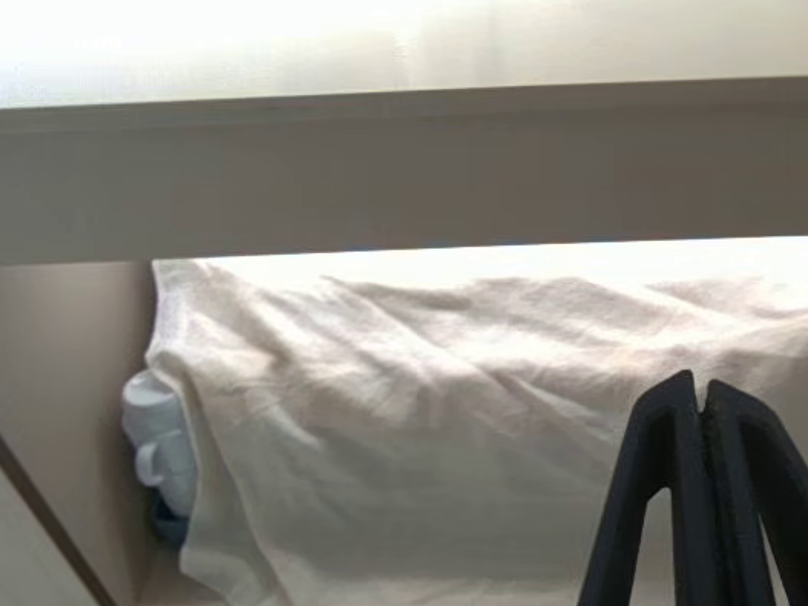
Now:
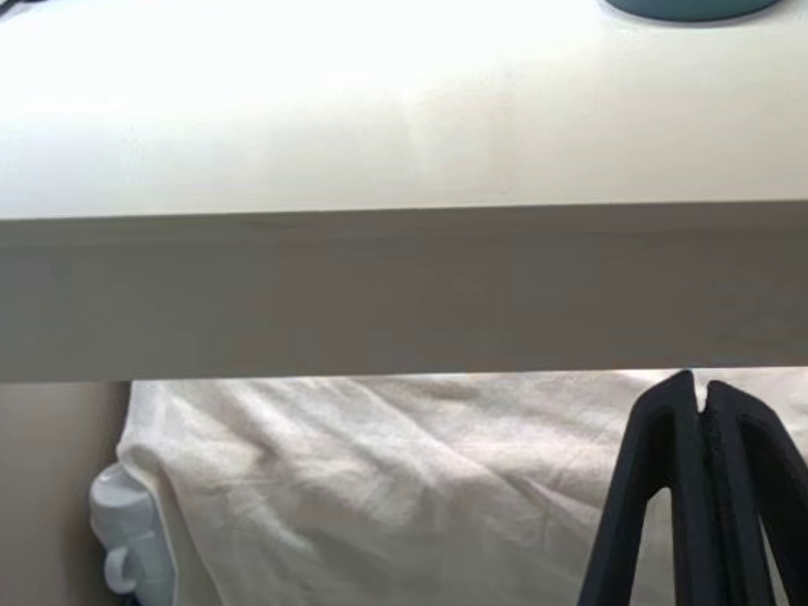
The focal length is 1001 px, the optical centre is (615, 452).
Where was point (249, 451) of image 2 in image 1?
[263, 357]
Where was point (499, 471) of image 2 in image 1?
[488, 370]
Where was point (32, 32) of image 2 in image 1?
out of view
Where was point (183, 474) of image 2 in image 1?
[205, 377]
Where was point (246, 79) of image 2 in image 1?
[261, 0]
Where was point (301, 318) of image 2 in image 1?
[310, 193]
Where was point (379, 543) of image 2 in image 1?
[380, 439]
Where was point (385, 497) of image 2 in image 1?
[386, 396]
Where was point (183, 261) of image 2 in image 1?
[211, 142]
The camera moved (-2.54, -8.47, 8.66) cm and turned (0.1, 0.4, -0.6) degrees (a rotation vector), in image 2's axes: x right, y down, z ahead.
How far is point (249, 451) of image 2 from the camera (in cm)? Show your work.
Same point in image 1: (263, 357)
Lens distortion: small
With the camera's turn undone = (263, 357) rotated by (-0.1, -0.4, 0.6) degrees = (256, 355)
Disparity in y = 355 - 451 = -96 px
Pixels from centre = 355 - 452 = -97 px
Depth = (focal length × move down - pixels from centre × move ahead) / disparity = (1001 × (-8.47) - (-97) × 8.66) / (-96) = (-8478.47 - (-840.02)) / (-96) = -7638.45 / (-96) = 79.6 cm
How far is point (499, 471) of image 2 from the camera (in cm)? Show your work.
Same point in image 1: (488, 370)
Lens distortion: small
With the camera's turn undone = (488, 370) rotated by (-0.1, -0.4, 0.6) degrees = (482, 370)
Disparity in y = 370 - 471 = -101 px
Pixels from centre = 370 - 452 = -82 px
Depth = (focal length × move down - pixels from centre × move ahead) / disparity = (1001 × (-8.47) - (-82) × 8.66) / (-101) = (-8478.47 - (-710.12)) / (-101) = -7768.35 / (-101) = 76.9 cm
